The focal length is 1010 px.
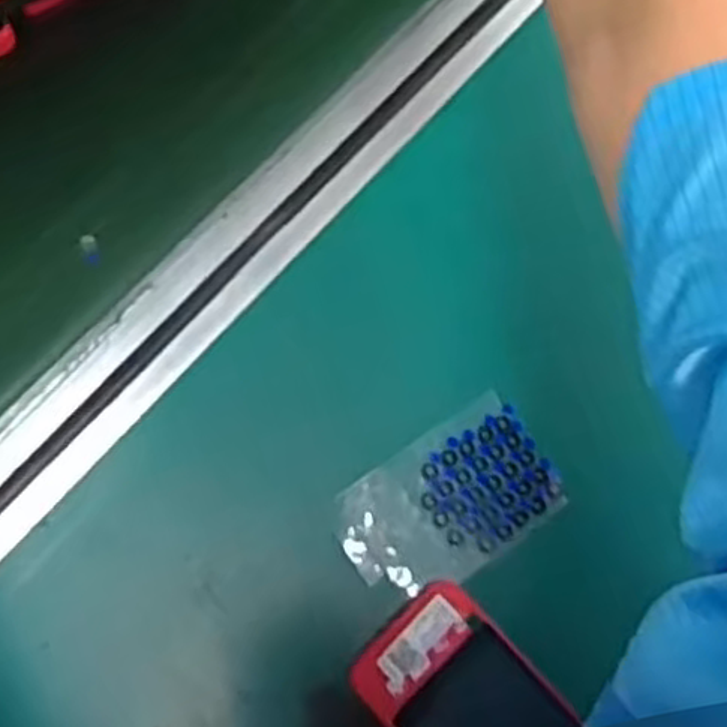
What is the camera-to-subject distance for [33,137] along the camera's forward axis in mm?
518

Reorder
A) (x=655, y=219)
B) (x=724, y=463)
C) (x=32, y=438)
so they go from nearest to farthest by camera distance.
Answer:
(x=724, y=463) < (x=655, y=219) < (x=32, y=438)

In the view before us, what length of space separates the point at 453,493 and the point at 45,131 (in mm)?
284

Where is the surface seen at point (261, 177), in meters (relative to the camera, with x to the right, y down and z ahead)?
(-0.053, -0.097, 0.518)

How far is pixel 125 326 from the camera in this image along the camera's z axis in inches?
19.26

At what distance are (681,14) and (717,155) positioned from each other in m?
0.06

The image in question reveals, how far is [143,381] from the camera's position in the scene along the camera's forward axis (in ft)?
1.60

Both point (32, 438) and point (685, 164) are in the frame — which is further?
point (32, 438)

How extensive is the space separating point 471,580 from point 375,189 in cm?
19.6

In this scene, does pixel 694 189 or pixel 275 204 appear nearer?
pixel 694 189

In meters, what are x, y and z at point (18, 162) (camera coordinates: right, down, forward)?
(-0.183, -0.106, 0.513)

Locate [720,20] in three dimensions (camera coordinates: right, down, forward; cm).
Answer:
(11.7, -11.4, 33.3)

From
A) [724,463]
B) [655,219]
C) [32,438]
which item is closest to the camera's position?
[724,463]

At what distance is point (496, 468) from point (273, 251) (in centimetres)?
15.2

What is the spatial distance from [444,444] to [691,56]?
0.710 feet

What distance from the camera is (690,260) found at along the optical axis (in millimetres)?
308

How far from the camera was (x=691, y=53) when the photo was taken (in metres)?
0.34

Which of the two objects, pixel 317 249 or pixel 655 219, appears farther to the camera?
pixel 317 249

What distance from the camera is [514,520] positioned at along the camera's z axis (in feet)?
1.57

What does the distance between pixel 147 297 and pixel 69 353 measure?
4.7 centimetres

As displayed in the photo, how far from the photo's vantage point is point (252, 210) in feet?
1.68

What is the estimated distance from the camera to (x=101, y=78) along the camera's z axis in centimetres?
53.7

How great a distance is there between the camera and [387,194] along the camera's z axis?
51.6cm
